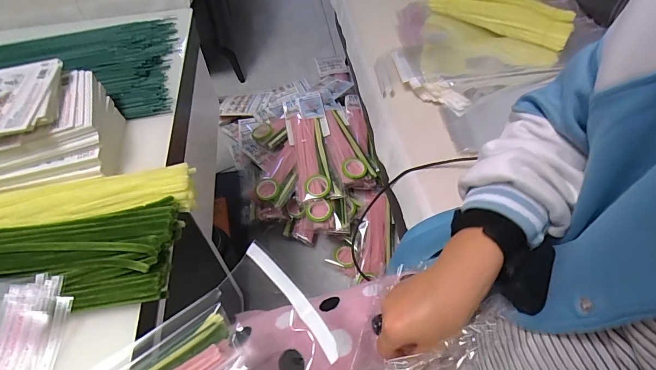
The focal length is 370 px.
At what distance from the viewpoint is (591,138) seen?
297mm

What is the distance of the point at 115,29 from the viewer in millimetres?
641

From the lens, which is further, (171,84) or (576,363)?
(171,84)

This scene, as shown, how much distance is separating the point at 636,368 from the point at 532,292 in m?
0.09

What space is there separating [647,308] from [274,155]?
853mm

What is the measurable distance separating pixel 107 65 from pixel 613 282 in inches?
24.97

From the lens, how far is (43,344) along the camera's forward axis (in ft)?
1.00

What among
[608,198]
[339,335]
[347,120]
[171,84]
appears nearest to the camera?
[608,198]

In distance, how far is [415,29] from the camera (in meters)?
0.92

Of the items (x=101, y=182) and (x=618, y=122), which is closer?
(x=618, y=122)

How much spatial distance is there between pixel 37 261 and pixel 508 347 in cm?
42.7

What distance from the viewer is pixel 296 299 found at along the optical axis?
299mm

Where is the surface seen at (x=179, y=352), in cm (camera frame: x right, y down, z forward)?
(-11.6, 13.1, 29.1)

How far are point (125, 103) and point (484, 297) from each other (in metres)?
0.49

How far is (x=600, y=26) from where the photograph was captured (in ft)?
2.74

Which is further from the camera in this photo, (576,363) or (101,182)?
(101,182)

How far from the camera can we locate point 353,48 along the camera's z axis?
1.02 meters

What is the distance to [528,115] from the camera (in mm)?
366

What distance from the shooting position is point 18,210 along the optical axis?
37.9cm

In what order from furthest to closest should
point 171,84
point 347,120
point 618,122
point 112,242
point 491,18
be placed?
point 347,120 → point 491,18 → point 171,84 → point 112,242 → point 618,122

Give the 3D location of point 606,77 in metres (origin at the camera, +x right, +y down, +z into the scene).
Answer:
(0.201, -0.078, 0.269)

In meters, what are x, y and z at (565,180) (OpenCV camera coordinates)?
(0.213, -0.004, 0.335)

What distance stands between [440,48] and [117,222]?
2.591 ft
